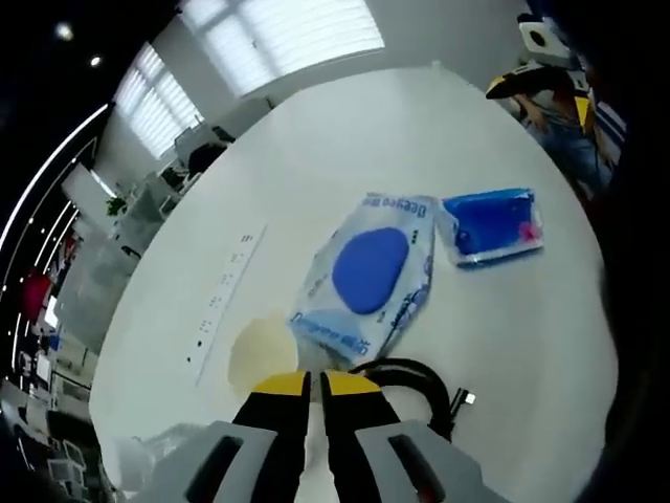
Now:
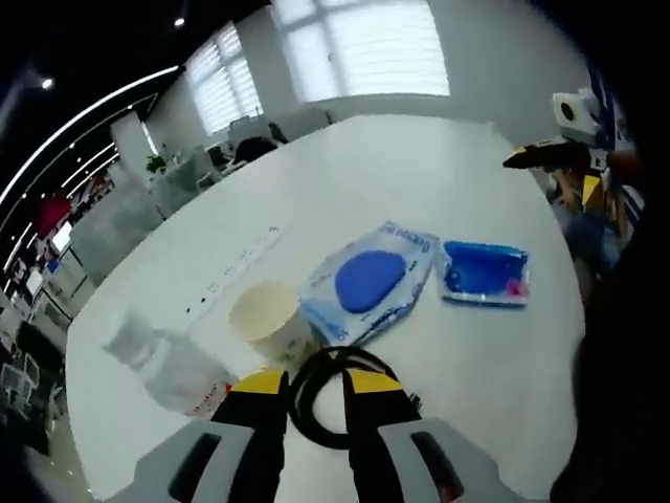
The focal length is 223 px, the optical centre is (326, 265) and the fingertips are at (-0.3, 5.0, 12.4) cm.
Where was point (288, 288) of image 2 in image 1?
[280, 316]
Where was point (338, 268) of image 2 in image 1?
[332, 265]
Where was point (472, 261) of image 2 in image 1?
[478, 214]
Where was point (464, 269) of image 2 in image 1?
[472, 226]
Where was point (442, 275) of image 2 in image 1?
[451, 239]
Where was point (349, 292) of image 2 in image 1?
[354, 291]
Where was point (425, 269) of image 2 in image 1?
[429, 238]
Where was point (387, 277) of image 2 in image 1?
[391, 259]
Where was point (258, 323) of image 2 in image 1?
[260, 367]
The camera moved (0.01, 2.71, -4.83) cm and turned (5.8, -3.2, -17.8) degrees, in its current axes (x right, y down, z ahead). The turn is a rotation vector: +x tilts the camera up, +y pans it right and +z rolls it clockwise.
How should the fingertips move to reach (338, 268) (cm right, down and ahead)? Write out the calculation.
Same point in image 1: (332, 265)
Lens distortion: small
Without the rotation = (332, 265) rotated by (-5.8, 3.2, 17.8) degrees = (341, 291)
Disparity in y = 291 − 268 = 23 px
Pixels from centre = 291 − 265 = 26 px
Depth = (focal length × move down − pixels from centre × move ahead) / disparity = (223 × 2.71 − 26 × (-4.83)) / 23 = (604.33 − (-125.58)) / 23 = 729.91 / 23 = 31.7 cm
Right of the camera = (x − centre x) × depth / focal length = (338 − 326) × 31.7 / 223 = 1.7 cm
Down from the camera = (y − centre y) × depth / focal length = (268 − 265) × 31.7 / 223 = 0.4 cm
Offset = (right, down, depth) − fingertips = (1.7, 0.4, 31.7) − (-0.3, 5.0, 12.4) = (2.0, -4.6, 19.3) cm
Is that point where the fingertips would close? no
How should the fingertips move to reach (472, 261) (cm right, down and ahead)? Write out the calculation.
Same point in image 1: (478, 214)
Lens distortion: too large to triangulate
Depth by eye ≈ 24.4 cm
Right of the camera ≈ 19.1 cm
Down from the camera ≈ -0.5 cm
Offset = (right, down, depth) − fingertips = (19.1, -0.5, 24.4) − (-0.3, 5.0, 12.4) = (19.4, -5.5, 12.0) cm
Is that point where the fingertips would close? no
